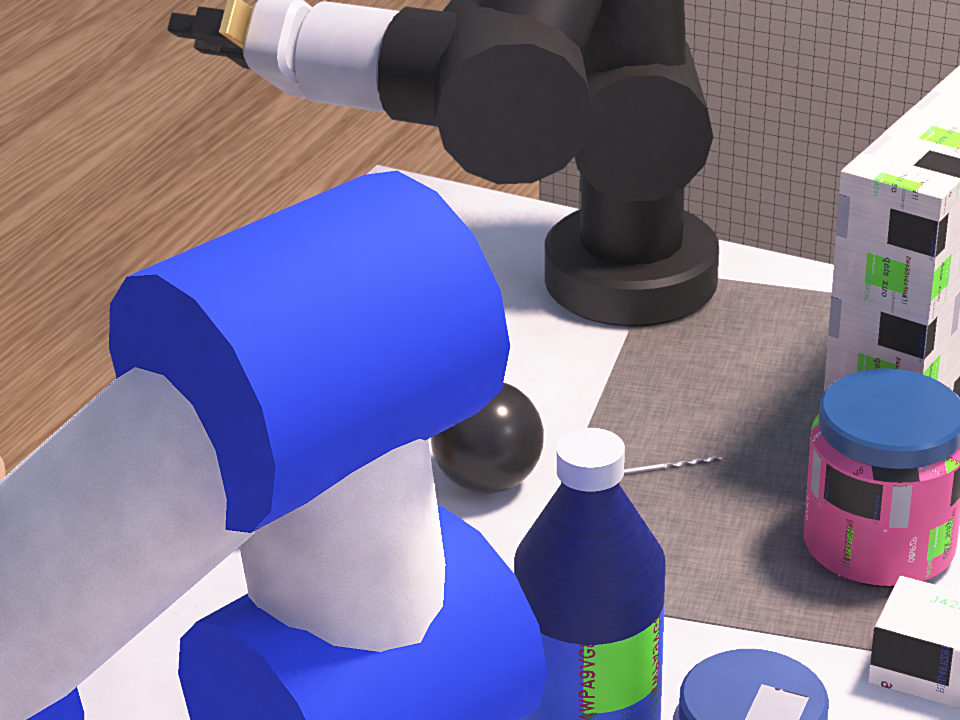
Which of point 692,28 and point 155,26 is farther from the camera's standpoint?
point 155,26

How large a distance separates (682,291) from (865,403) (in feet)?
0.861

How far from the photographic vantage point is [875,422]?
1136mm

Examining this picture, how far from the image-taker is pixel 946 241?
3.786 ft

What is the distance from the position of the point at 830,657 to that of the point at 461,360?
1.481 feet

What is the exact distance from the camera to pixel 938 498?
1.136 meters

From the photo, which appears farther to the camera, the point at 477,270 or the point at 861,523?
the point at 861,523

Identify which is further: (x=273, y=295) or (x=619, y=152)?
(x=619, y=152)

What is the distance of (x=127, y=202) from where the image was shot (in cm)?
330.5

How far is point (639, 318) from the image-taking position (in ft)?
4.575

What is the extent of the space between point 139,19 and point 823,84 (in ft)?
7.749

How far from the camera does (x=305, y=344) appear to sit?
708mm

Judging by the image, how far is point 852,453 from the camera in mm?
1129

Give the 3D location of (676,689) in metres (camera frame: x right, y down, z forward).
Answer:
(0.102, 0.172, 1.106)

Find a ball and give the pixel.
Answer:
[492,444]

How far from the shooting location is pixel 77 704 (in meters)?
0.786

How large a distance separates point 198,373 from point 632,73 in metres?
0.650

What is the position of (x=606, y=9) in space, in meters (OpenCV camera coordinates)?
(0.078, -0.216, 1.306)
